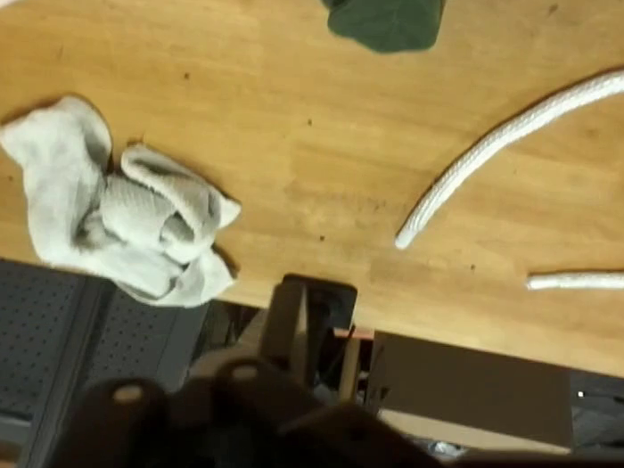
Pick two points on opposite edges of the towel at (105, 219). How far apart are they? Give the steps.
Actual size ≈ 12.4 cm
Endpoints: (74, 268), (152, 150)
Size in the image = √((152 − 74)² + (268 − 150)²) = 141 px
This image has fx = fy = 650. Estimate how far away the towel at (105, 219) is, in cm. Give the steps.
Depth = focal length × actual size ÷ size in the image = 650 × 12.4 ÷ 141 = 57.2 cm
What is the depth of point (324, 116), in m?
0.477
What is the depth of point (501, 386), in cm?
112.2
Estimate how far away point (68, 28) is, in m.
0.449
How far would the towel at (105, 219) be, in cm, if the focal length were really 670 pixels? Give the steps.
Depth = focal length × actual size ÷ size in the image = 670 × 12.4 ÷ 141 = 58.9 cm
